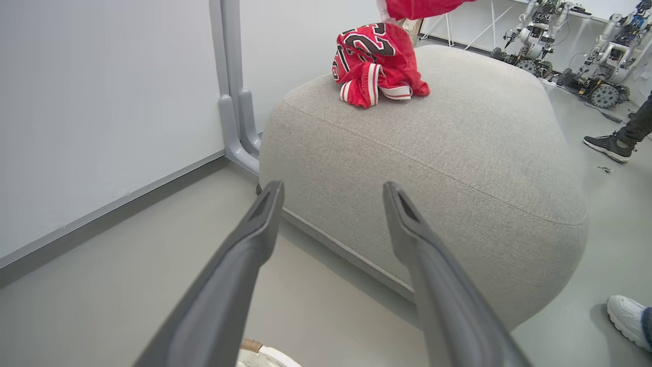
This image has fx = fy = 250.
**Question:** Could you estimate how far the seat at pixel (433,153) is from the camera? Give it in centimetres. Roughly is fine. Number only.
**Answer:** 36

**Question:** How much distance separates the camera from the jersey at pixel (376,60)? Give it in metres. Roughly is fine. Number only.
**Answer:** 0.41

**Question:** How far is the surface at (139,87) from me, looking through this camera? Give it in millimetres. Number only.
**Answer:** 474

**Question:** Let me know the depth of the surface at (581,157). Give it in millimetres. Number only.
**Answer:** 1288

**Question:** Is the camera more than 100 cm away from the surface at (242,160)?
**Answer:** No

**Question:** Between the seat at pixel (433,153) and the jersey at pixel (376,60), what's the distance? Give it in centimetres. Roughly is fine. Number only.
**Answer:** 18

